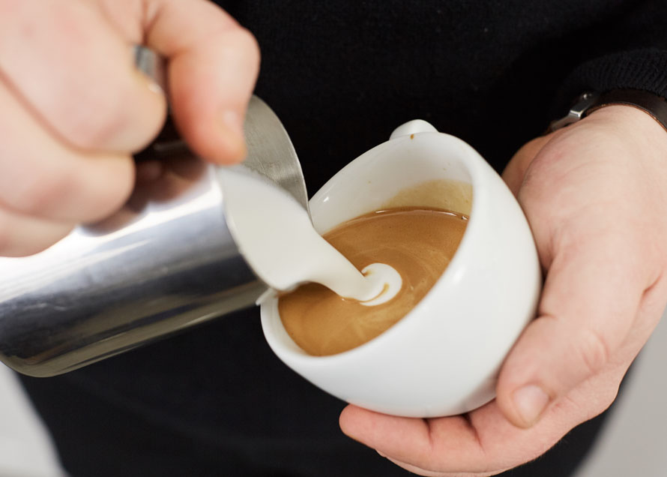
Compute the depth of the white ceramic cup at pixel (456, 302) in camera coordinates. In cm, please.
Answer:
28.2 cm
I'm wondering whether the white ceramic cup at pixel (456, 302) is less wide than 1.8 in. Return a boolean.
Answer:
false
